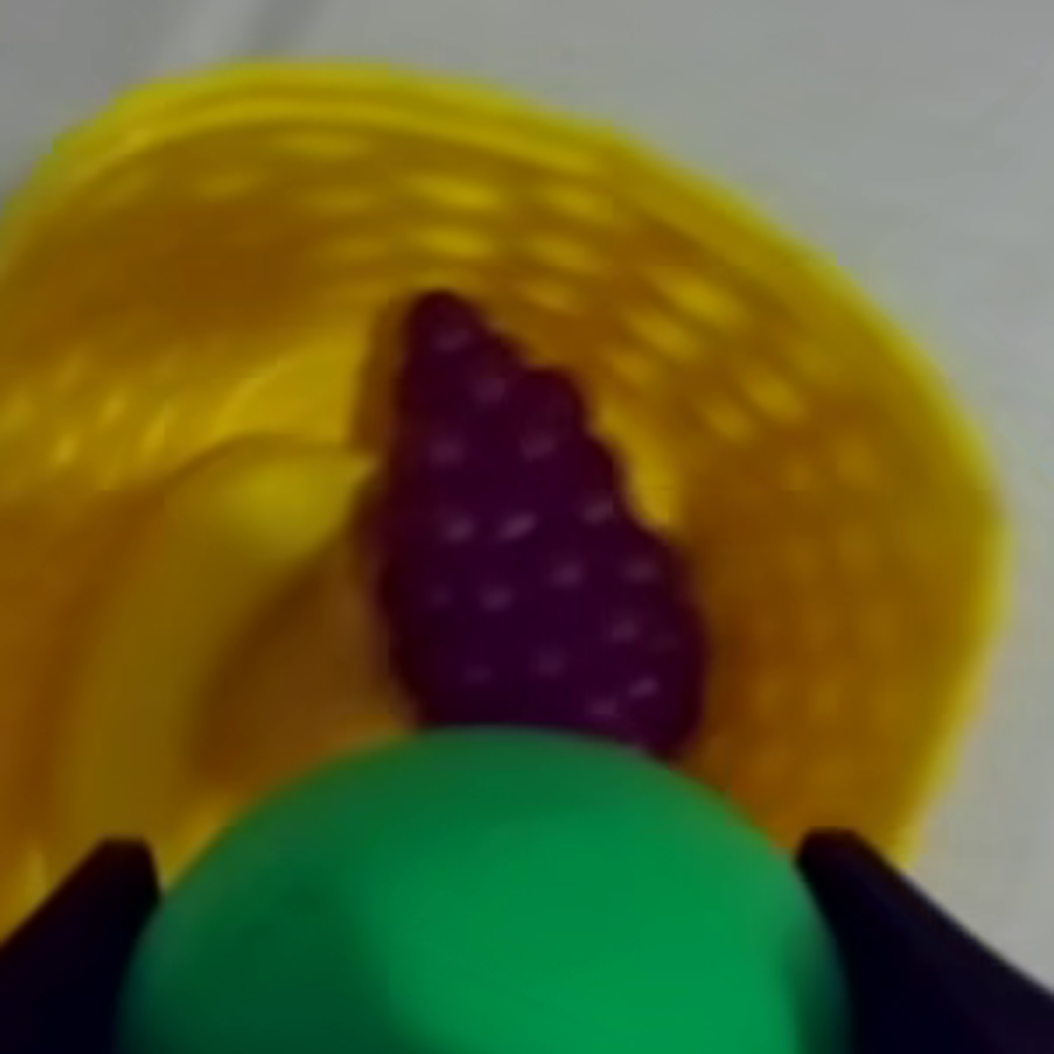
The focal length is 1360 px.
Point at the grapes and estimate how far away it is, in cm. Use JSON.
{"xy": [530, 534], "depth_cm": 29.1}
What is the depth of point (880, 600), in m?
0.25
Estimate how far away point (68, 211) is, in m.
0.23
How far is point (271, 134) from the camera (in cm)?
24.5
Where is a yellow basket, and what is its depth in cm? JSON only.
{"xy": [859, 428], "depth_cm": 25.3}
